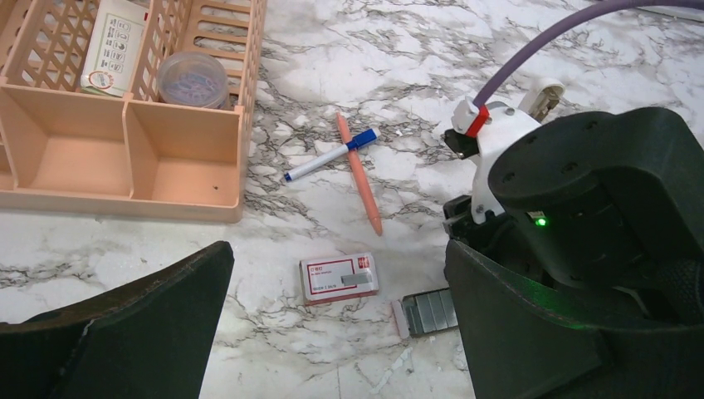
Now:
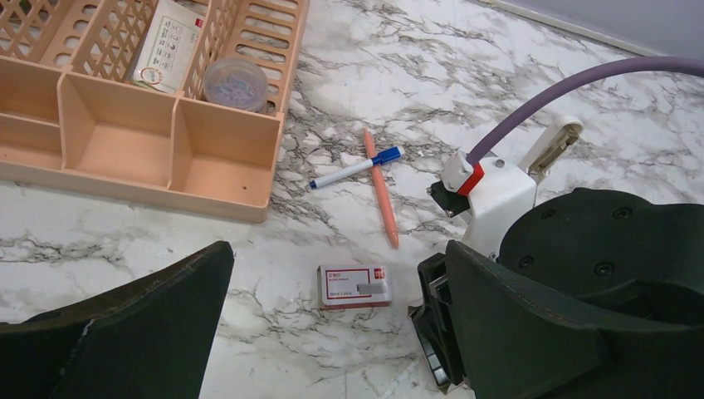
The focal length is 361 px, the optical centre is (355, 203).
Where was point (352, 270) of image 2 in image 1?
[335, 262]
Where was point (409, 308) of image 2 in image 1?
[399, 295]
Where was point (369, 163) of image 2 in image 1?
[344, 148]
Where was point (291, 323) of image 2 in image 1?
[277, 323]
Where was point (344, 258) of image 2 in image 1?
[327, 249]
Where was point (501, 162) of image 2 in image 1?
moved
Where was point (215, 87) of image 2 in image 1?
[173, 85]
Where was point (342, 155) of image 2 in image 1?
[316, 143]
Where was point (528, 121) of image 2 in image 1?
[511, 86]
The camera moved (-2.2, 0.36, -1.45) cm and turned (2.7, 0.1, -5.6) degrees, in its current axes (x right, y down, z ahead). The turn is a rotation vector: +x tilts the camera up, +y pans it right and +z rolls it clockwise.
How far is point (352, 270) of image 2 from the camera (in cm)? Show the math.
Same point in image 1: (335, 262)
Lens distortion: small
Without the rotation = (335, 262) rotated by (-2.7, -0.1, 5.6) degrees = (328, 277)
Shift in x = 328 - 352 = -24 px
Pixels from centre = 328 - 355 = -27 px
Depth = (focal length * move right - pixels from centre * move ahead) / shift = (361 * (-2.2) - (-27) * (-1.45)) / (-24) = (-794.2 - 39.15) / (-24) = -833.35 / (-24) = 34.7 cm
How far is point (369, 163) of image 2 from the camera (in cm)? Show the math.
Same point in image 1: (344, 148)
Lens distortion: small
Without the rotation = (344, 148) rotated by (-2.7, -0.1, 5.6) degrees = (348, 164)
Shift in x = 348 - 369 = -21 px
Pixels from centre = 348 - 355 = -7 px
Depth = (focal length * move right - pixels from centre * move ahead) / shift = (361 * (-2.2) - (-7) * (-1.45)) / (-21) = (-794.2 - 10.15) / (-21) = -804.35 / (-21) = 38.3 cm
